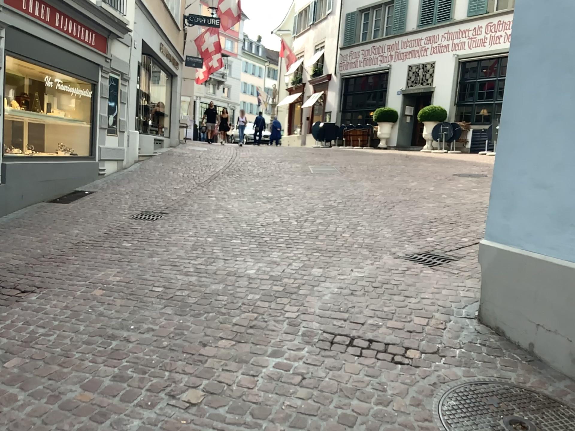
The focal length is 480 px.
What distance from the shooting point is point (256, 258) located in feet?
14.9

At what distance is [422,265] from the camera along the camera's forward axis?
4383 millimetres

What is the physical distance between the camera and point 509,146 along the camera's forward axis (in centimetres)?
299

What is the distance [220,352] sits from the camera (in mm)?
2723

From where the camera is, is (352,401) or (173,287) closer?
(352,401)

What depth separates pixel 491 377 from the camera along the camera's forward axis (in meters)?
2.53

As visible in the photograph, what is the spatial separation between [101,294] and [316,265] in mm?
1830

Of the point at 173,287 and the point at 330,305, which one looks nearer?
the point at 330,305

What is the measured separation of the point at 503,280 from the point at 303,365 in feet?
4.54

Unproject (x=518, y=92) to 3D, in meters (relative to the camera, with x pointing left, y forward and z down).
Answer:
(-1.44, 2.93, -0.76)

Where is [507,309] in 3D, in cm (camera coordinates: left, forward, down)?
(-138, 294, 58)

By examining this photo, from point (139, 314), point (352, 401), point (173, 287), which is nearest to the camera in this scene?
point (352, 401)

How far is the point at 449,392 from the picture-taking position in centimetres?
238

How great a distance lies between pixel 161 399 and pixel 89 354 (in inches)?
26.7

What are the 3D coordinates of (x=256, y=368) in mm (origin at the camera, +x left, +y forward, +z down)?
(143, 2557, 815)

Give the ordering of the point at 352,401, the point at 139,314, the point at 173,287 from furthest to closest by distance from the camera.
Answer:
the point at 173,287 > the point at 139,314 > the point at 352,401

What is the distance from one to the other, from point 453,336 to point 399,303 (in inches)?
22.1

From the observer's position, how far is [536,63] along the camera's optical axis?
9.27 ft

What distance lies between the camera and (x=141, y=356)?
2680mm

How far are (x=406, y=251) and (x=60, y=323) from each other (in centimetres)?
320

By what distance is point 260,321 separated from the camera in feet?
10.3

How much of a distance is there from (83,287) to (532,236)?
10.7ft
